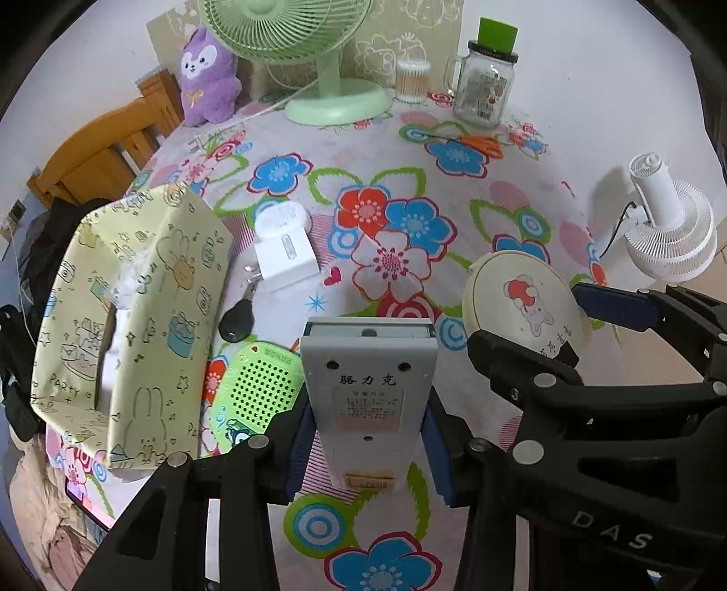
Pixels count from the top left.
* **range to the point at (388,470):** 0.13 m
* **the point at (165,438) camera range:** 0.14 m
* **more remote of the point at (497,460) and the point at (435,550):** the point at (435,550)
* **the point at (506,402) camera distance:** 0.19 m
